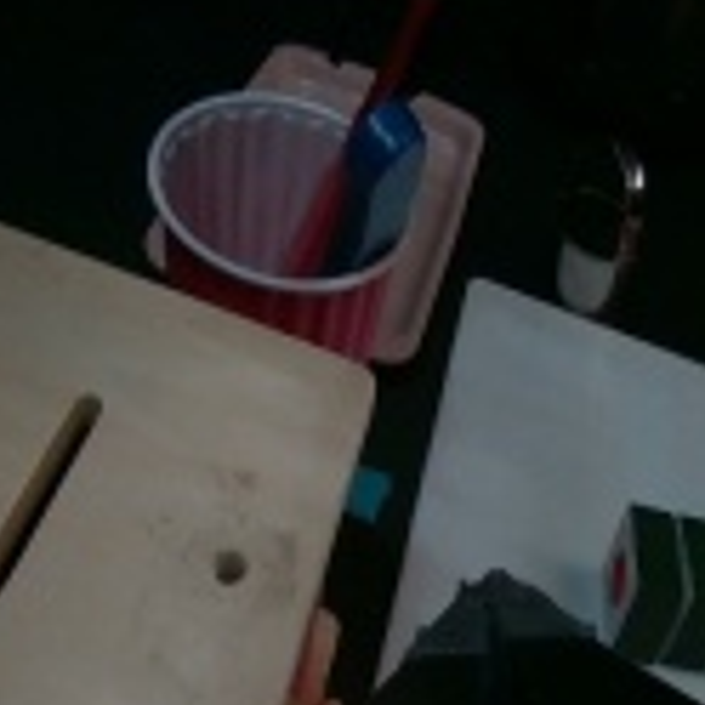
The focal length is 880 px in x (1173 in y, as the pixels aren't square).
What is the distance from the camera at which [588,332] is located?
50.8 centimetres

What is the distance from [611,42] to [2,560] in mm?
600

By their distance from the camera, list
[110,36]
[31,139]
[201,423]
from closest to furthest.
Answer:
1. [201,423]
2. [31,139]
3. [110,36]

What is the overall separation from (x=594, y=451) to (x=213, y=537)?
27.1 centimetres

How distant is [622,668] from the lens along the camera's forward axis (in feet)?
0.330

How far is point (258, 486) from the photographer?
0.776 ft

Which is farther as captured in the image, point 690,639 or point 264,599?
point 690,639

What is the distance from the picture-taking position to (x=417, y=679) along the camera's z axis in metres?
0.100

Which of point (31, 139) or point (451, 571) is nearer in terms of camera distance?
point (451, 571)

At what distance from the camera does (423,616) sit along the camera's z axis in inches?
14.32

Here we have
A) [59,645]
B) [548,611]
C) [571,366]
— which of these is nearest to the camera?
[548,611]

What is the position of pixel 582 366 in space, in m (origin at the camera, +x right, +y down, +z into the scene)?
(0.130, 0.006, 0.486)

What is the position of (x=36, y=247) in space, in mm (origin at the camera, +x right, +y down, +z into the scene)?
(-96, -23, 289)

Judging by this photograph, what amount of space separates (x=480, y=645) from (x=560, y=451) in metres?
0.341

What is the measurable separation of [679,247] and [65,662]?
49.4 centimetres

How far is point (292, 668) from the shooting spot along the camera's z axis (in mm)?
203

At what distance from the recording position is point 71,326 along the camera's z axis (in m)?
0.267

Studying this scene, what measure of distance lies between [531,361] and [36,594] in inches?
12.86

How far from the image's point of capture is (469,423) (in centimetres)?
44.4

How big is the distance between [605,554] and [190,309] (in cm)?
22.1

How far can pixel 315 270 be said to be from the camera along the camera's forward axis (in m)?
0.320

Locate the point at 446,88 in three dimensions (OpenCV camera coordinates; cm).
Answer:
(7.3, -15.0, 68.5)
